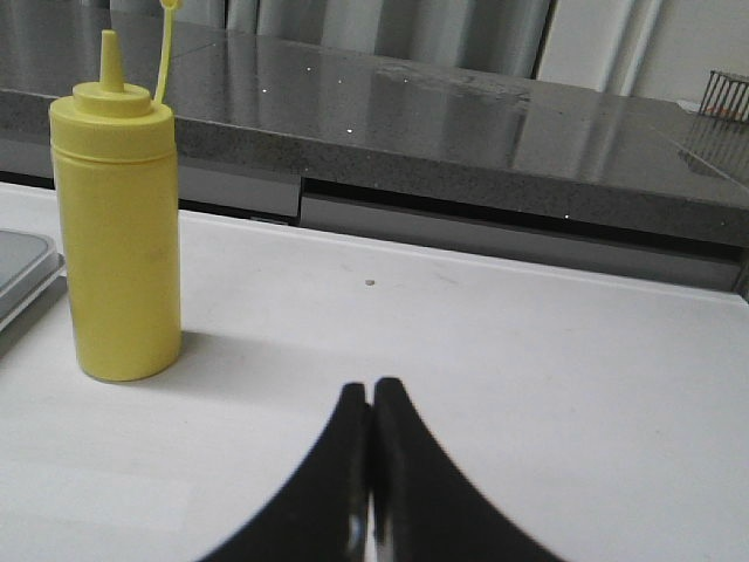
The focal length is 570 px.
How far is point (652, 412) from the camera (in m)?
0.407
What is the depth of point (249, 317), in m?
0.441
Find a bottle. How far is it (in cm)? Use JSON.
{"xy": [112, 135], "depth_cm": 28.7}
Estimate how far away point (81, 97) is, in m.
0.290
